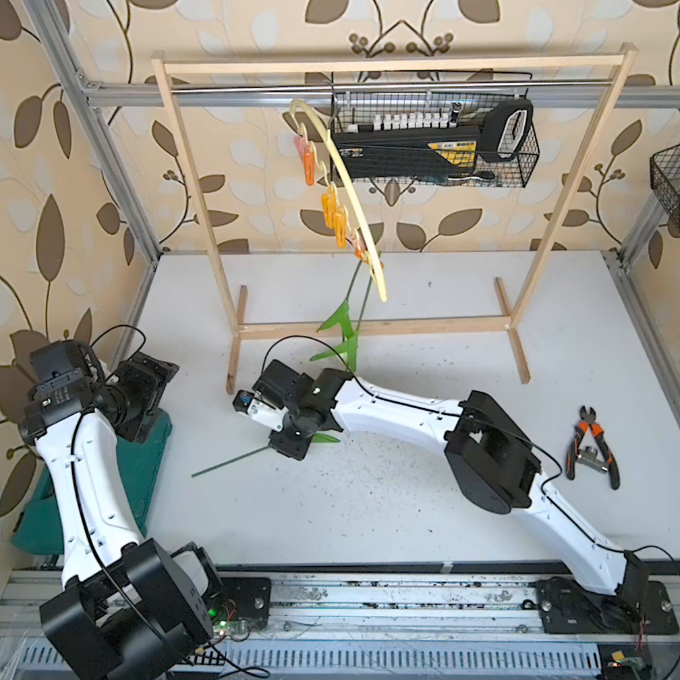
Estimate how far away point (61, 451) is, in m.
0.49
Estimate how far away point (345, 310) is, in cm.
91.0
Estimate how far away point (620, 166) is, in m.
1.07
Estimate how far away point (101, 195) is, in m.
1.07
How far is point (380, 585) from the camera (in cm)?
78.4
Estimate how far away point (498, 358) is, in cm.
103.4
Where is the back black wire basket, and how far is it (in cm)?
(430, 129), 85.1 cm
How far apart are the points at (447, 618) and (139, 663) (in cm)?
48.9
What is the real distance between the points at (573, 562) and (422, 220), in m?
0.77
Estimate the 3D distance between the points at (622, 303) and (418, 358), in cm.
50.4
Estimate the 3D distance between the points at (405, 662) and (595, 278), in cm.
89.5
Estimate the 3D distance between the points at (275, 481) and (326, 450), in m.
0.10
